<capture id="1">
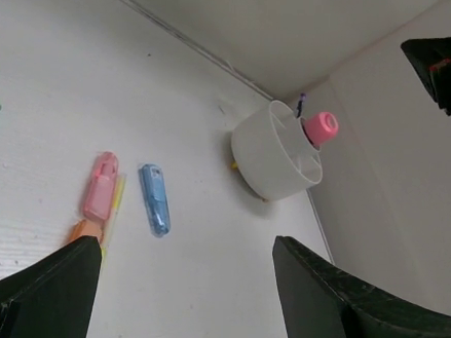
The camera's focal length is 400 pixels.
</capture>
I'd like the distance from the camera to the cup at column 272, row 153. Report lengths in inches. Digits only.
22.8
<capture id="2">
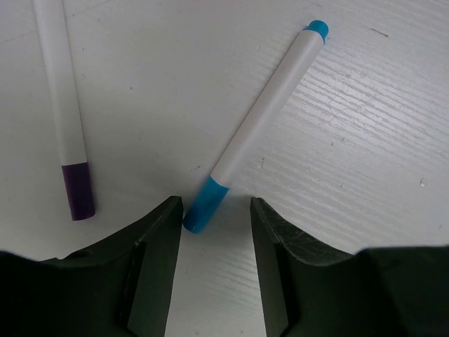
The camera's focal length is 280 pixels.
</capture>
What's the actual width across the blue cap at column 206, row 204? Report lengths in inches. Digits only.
0.5
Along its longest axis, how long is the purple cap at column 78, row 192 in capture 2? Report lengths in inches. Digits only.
1.2
